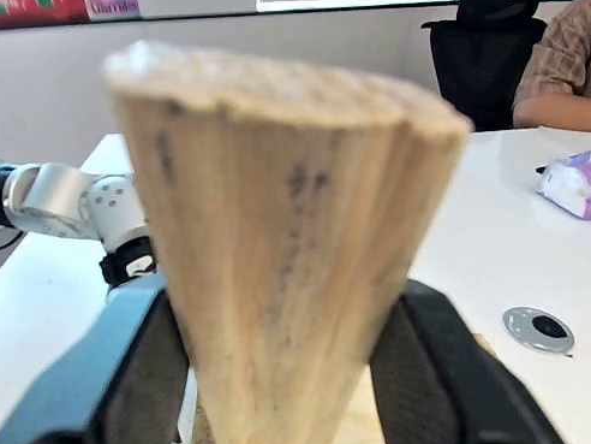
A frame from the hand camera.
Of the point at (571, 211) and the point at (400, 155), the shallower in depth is the point at (400, 155).
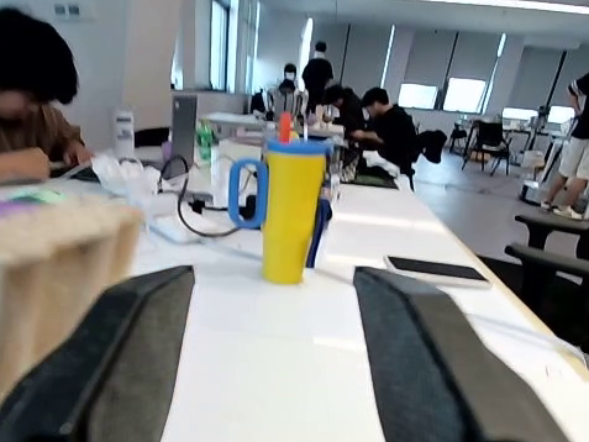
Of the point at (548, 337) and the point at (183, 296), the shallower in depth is the point at (183, 296).
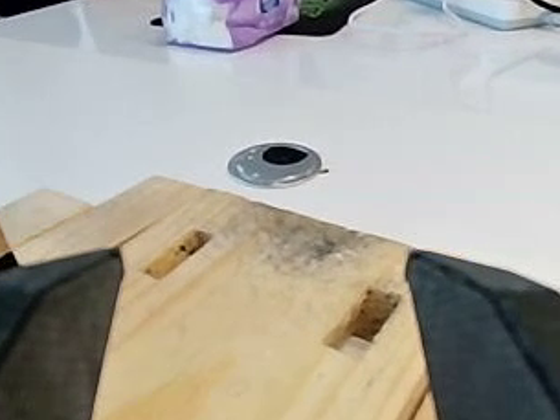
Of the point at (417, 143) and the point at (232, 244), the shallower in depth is the point at (232, 244).
